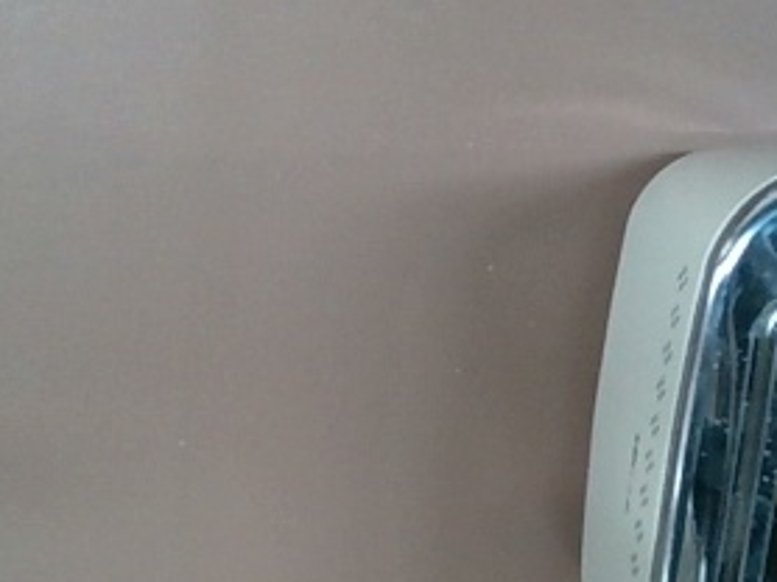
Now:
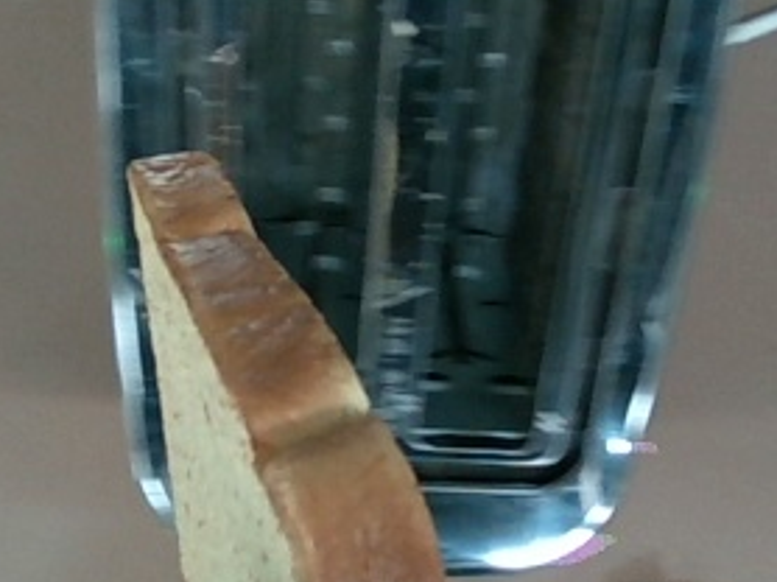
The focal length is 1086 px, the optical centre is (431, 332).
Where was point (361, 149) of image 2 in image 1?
out of view
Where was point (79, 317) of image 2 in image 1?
out of view
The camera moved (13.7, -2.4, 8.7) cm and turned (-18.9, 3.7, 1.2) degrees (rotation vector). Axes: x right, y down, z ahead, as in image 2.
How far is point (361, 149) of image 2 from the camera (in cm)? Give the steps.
Same point in image 1: out of view, so can't triangulate
Estimated depth: about 27.3 cm
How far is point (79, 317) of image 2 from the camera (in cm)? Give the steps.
Same point in image 1: out of view, so can't triangulate
Estimated depth: about 48.7 cm
